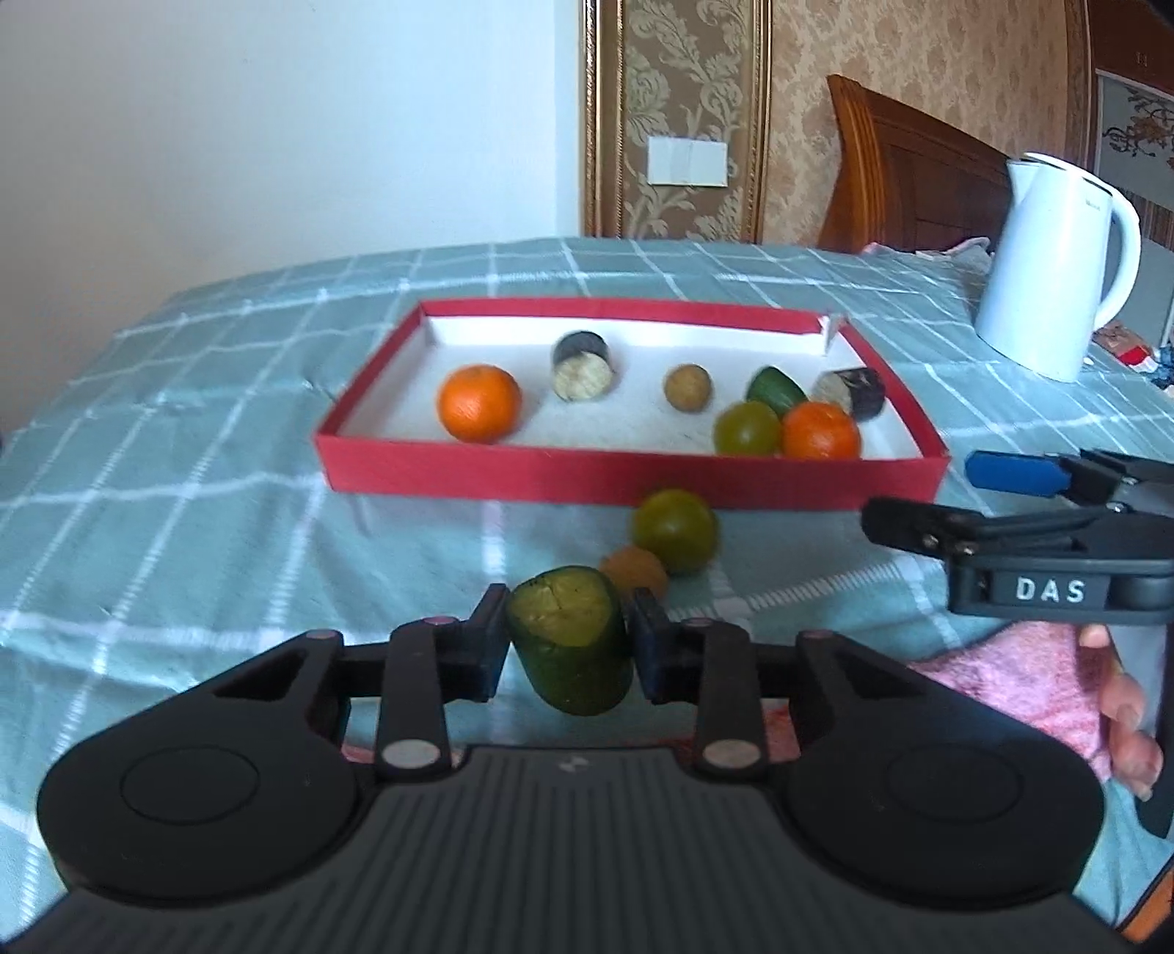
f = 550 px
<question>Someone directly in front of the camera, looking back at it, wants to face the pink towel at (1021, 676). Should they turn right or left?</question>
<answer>left</answer>
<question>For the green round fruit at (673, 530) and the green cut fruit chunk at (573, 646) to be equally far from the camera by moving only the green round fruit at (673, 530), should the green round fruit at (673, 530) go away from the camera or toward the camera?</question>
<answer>toward the camera</answer>
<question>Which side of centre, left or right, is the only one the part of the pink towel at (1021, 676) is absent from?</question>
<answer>left</answer>
